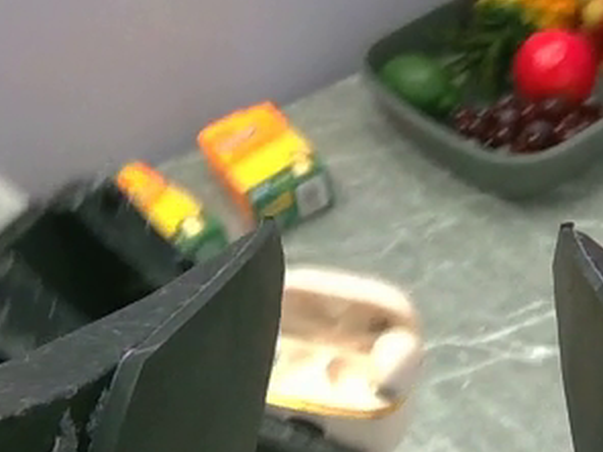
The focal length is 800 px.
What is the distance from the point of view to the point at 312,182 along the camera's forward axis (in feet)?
2.267

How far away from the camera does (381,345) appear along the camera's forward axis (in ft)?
0.765

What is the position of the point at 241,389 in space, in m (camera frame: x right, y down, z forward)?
(-0.009, 0.025, 0.128)

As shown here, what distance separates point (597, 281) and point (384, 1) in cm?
80.2

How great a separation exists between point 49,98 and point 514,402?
485 millimetres

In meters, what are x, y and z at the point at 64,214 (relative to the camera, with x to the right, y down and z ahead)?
(-0.072, -0.004, 0.265)

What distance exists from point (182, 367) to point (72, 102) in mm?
706

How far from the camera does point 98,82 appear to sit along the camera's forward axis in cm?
76.8

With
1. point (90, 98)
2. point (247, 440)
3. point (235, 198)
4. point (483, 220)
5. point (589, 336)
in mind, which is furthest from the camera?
point (90, 98)

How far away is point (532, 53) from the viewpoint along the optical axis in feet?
2.318

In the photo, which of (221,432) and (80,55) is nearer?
(221,432)

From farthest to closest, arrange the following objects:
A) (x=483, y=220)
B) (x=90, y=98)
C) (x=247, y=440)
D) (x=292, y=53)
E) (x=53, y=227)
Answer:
(x=292, y=53), (x=90, y=98), (x=483, y=220), (x=53, y=227), (x=247, y=440)

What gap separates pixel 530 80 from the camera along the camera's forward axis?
70.8 cm

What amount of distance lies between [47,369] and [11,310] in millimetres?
152

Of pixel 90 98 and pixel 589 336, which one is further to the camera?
pixel 90 98

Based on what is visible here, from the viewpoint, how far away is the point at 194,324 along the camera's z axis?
0.106 m

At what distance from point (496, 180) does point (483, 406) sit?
0.198 metres

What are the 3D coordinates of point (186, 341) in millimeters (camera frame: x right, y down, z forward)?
(-13, 14, 102)

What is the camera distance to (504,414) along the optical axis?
1.778ft

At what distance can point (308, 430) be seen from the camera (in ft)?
0.788

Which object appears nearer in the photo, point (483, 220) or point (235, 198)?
point (483, 220)

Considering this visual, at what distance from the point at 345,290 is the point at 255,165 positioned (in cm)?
47.0

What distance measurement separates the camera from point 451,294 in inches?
24.54
